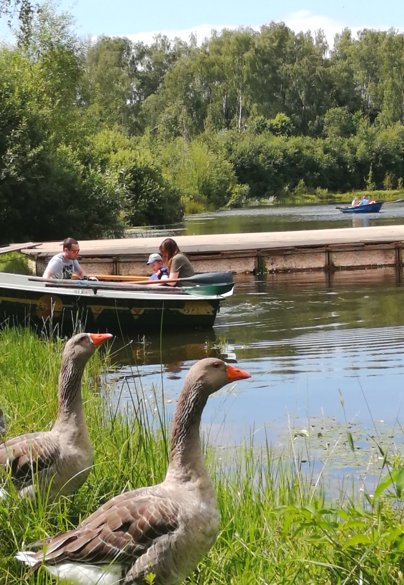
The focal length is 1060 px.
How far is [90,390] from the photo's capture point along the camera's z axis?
921cm

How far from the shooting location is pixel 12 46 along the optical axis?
184 feet

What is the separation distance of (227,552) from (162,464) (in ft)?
4.62

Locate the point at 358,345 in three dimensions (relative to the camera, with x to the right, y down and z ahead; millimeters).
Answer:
(2379, 802, 16196)

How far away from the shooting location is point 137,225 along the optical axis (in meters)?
52.3

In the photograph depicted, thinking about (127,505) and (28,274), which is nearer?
(127,505)

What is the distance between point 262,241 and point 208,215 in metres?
35.3

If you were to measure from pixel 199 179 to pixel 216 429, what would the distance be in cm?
6797

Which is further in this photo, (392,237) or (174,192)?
(174,192)

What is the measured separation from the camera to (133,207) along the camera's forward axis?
52344mm

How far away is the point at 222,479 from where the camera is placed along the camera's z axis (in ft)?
19.8

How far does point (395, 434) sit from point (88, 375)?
3505mm

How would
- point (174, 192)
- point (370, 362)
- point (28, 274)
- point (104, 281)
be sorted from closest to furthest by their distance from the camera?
1. point (370, 362)
2. point (104, 281)
3. point (28, 274)
4. point (174, 192)

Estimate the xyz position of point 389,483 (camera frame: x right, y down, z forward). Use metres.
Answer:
(0.69, 0.70, 3.92)

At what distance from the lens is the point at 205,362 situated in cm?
445

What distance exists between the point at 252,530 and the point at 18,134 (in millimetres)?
33558

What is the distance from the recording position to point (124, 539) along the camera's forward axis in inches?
154

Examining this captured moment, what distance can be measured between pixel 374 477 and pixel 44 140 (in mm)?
32125

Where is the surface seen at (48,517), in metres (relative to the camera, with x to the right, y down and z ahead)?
(-0.72, 1.05, 4.91)

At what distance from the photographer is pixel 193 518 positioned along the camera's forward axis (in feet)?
12.9

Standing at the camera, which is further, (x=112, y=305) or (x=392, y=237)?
(x=392, y=237)

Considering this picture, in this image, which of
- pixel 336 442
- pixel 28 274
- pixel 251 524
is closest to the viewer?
pixel 251 524

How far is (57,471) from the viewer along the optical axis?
4963mm
